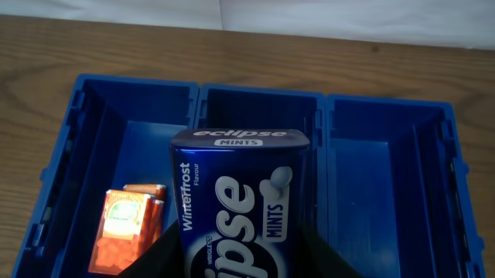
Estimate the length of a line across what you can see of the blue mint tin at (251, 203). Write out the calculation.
True span ≈ 3.5 cm
Edges: (177, 203), (301, 203)
Span in the image = 301 − 177 = 124 px
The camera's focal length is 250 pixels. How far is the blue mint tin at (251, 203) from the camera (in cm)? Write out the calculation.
Depth = focal length × true span / span in the image = 250 × 3.5 / 124 = 7.1 cm
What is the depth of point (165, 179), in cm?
25.2
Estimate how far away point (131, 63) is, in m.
0.303
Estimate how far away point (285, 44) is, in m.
0.313
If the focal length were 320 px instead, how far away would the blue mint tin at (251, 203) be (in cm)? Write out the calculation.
Depth = focal length × true span / span in the image = 320 × 3.5 / 124 = 9.0 cm
